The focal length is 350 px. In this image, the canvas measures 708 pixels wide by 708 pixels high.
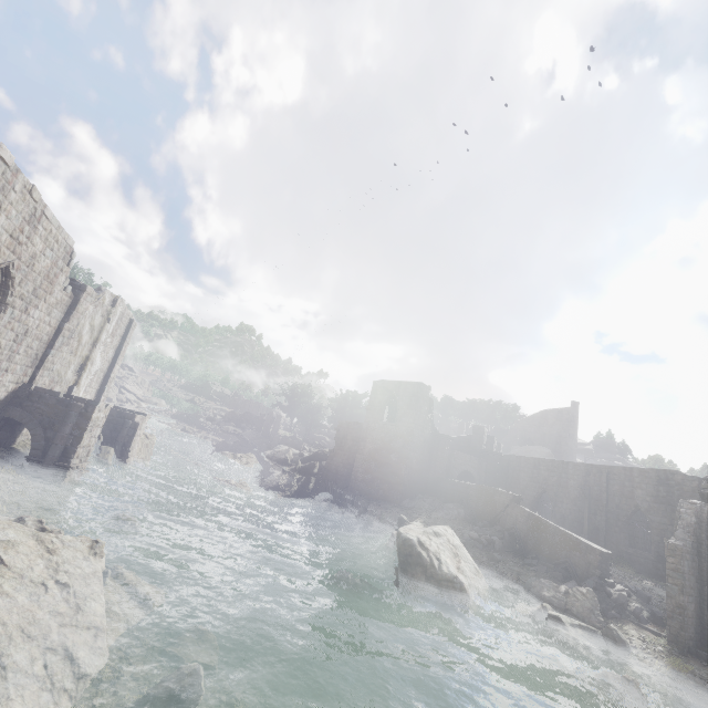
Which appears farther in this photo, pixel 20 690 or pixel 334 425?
pixel 334 425

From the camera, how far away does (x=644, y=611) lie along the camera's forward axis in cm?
1605

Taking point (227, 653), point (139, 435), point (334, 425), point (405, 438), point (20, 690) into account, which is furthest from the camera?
point (334, 425)

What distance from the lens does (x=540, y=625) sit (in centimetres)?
1455

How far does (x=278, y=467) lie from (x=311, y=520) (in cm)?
1557

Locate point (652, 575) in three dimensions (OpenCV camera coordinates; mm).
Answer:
(20041, 14910, 23797)

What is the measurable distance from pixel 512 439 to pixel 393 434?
142 feet

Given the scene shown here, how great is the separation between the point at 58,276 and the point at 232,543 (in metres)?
15.1

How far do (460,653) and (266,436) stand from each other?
176ft

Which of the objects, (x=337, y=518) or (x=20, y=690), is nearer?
(x=20, y=690)

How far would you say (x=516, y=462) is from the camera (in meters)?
36.0

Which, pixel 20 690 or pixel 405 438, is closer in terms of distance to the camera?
pixel 20 690

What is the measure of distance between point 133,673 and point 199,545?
8.90m

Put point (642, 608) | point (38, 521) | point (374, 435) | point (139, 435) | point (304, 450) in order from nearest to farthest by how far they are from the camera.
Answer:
point (38, 521)
point (642, 608)
point (139, 435)
point (374, 435)
point (304, 450)

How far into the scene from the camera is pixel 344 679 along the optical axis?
1005cm

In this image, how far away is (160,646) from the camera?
337 inches

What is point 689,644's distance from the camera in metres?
13.7

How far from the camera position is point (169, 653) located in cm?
845

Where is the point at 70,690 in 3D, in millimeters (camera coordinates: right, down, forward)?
(-4853, 5761, 6055)

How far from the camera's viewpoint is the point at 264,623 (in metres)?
11.5

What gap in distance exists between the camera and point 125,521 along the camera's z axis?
1381 centimetres

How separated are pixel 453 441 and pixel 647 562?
63.0ft

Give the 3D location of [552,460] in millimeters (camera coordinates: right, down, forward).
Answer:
(18301, 9838, 32625)
